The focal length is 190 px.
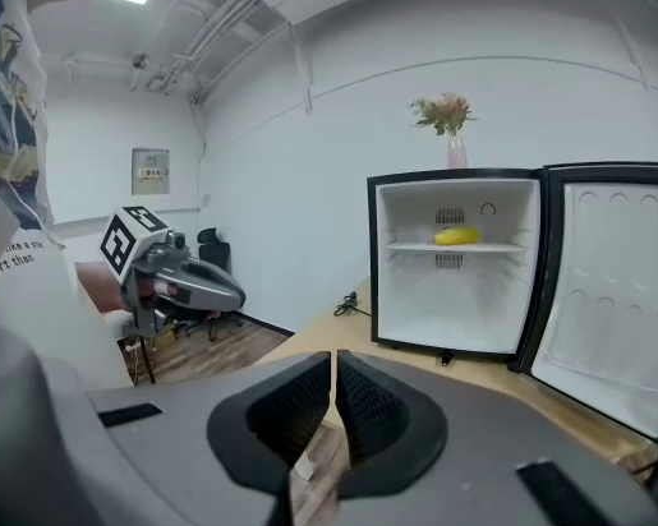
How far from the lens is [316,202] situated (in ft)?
4.615

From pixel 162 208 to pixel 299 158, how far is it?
184.5cm

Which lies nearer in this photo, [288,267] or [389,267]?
[389,267]

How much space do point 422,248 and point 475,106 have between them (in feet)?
3.490

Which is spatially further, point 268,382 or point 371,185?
point 371,185

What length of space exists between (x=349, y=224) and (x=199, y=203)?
216.6cm

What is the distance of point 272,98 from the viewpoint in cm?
142.6

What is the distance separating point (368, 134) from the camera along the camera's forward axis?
3.602 feet

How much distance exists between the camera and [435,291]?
24.03 inches

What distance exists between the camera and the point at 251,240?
1.897 m

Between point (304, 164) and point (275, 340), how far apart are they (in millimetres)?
1666

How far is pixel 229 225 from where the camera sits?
81.03 inches

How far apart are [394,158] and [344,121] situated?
469 mm

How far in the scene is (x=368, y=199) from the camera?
0.461 m

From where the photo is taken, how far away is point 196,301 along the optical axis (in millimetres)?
194

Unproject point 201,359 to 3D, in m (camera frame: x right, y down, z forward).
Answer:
(-1.197, 0.909, 1.523)

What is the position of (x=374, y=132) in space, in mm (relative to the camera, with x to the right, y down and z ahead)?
(293, -844, 1071)

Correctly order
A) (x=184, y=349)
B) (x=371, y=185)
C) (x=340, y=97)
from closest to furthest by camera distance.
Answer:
1. (x=371, y=185)
2. (x=340, y=97)
3. (x=184, y=349)

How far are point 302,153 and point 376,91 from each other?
2.338 feet

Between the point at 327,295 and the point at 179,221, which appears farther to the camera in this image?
the point at 179,221

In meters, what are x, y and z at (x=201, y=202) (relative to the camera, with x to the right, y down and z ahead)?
(-1.720, -0.801, 2.254)

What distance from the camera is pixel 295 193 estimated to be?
1489 mm

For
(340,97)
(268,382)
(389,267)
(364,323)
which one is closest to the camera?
(268,382)
